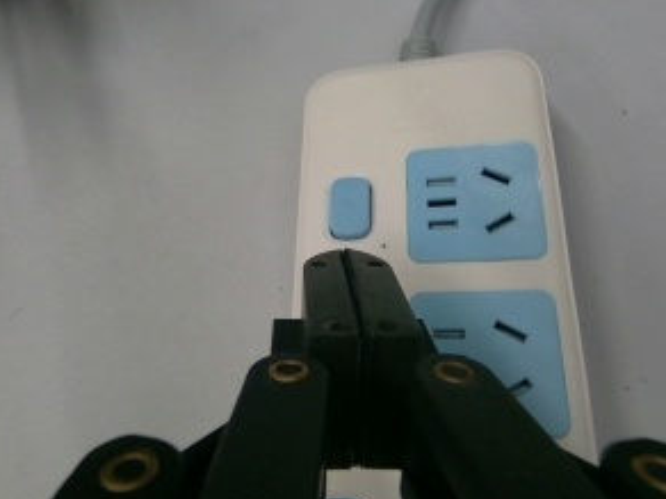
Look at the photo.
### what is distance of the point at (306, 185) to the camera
Roughly 0.148 metres.

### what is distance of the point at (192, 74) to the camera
Roughly 0.213 metres.

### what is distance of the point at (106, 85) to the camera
Roughly 0.222 metres.

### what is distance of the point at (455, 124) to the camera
Roughly 0.145 metres.

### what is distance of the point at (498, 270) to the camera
Roughly 0.128 metres.

